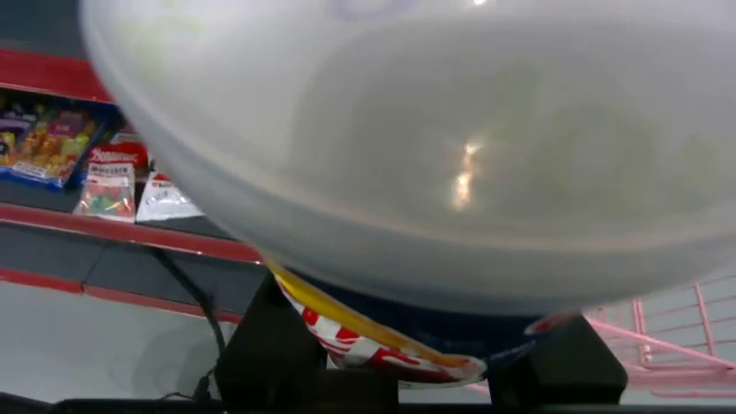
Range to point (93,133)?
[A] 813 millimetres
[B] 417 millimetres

[A] 813 millimetres

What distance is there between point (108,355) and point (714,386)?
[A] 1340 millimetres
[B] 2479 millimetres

[A] 1340 millimetres

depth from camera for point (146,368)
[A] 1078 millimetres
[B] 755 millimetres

[A] 1078 millimetres

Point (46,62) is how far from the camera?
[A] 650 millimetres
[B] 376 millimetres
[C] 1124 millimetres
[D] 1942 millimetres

[B] 376 millimetres

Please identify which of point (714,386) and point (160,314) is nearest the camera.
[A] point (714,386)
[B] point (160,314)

[A] point (714,386)

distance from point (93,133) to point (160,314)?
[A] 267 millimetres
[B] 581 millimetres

[B] 581 millimetres

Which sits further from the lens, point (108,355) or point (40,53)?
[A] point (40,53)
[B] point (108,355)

[B] point (108,355)

